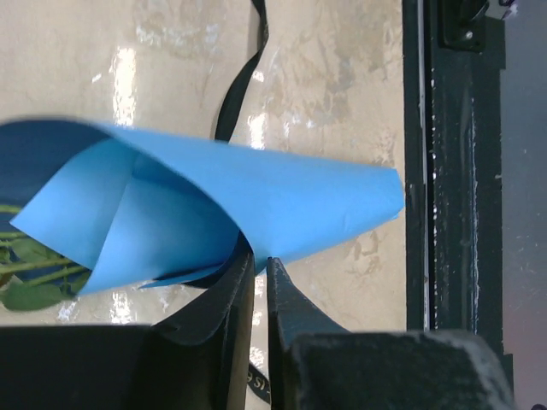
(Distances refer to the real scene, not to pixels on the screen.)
| d(the spot at pixel (141, 269), the spot at pixel (241, 59)) | 218 millimeters. |
| direct distance the spot at pixel (140, 109)–the spot at pixel (306, 295) | 261 millimeters. |
| the spot at pixel (76, 275) distance from viewpoint | 247 millimeters. |
